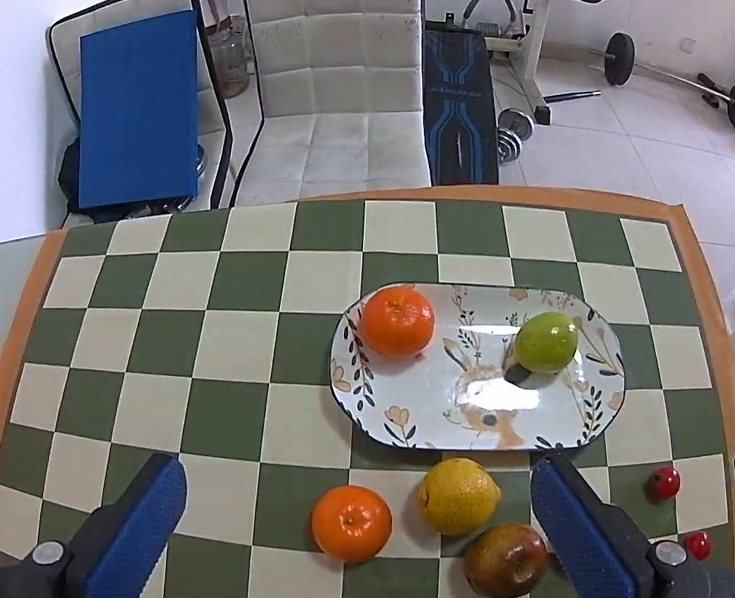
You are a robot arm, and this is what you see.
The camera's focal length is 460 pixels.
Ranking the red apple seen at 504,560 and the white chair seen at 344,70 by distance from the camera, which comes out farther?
The white chair
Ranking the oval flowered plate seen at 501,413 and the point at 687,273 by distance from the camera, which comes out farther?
The point at 687,273
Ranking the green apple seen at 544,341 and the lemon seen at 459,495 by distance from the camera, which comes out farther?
The green apple
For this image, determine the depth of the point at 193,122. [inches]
35.1 in
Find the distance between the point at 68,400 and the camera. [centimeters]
40.7 cm
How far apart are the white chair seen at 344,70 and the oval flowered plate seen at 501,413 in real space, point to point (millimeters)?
899 mm
